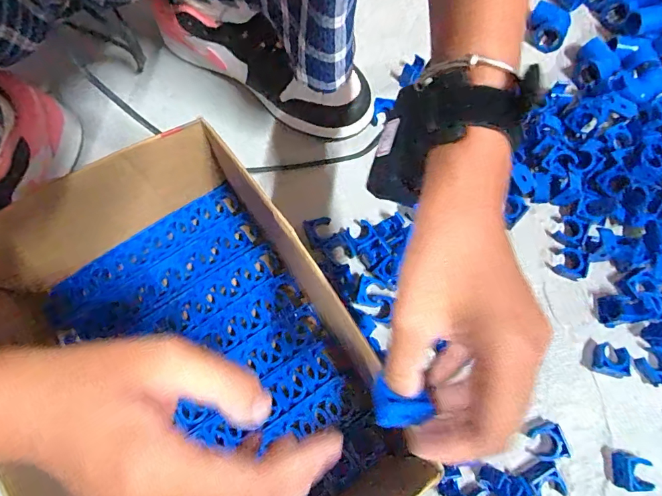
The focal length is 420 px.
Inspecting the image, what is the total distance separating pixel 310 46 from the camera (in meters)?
0.27

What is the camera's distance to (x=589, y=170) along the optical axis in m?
0.42

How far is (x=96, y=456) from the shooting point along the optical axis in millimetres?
157

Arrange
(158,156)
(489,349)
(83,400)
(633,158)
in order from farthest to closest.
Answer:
(633,158)
(158,156)
(489,349)
(83,400)

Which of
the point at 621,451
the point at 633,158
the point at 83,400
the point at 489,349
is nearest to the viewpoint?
the point at 83,400

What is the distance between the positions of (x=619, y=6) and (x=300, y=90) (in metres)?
0.39

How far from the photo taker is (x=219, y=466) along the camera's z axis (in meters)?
0.16

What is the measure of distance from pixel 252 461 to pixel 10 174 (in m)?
0.32

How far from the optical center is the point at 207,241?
1.300 ft

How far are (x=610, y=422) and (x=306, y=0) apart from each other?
0.42 metres

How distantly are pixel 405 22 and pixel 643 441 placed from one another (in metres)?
0.50

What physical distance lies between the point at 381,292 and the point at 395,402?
197 millimetres

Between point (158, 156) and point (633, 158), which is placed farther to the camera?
point (633, 158)

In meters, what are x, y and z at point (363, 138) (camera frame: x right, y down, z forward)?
(0.035, -0.118, 0.456)

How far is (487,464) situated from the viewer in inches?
14.18

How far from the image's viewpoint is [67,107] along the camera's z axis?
441mm

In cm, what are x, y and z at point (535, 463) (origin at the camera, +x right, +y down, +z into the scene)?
(17.5, 18.4, 36.1)

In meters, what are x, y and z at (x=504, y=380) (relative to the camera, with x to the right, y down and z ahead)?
(0.075, 0.057, 0.183)

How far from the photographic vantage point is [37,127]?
37.4cm

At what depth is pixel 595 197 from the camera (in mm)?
413

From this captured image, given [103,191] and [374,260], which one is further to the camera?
[374,260]

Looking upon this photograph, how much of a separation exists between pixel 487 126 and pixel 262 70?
275 mm

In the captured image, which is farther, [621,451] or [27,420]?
[621,451]
